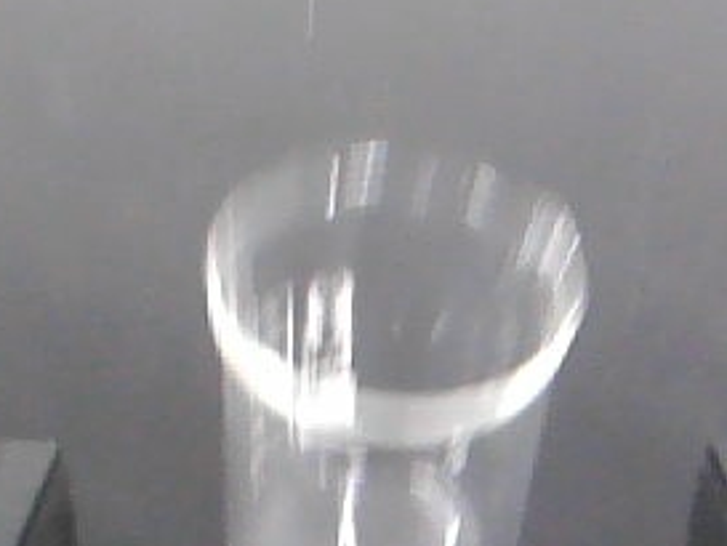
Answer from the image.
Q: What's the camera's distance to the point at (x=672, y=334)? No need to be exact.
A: Approx. 29 centimeters.
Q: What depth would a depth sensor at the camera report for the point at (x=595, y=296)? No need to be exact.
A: Approx. 30 centimeters.
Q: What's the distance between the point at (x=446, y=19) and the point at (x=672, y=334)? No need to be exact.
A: Approx. 14 centimeters.
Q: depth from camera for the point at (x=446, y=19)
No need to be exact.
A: Approx. 40 centimeters.
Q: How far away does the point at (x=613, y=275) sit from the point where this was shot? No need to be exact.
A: Approx. 31 centimeters.
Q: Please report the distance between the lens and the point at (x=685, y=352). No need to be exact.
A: Approx. 29 centimeters.
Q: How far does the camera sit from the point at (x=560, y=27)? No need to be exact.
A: Approx. 40 centimeters.
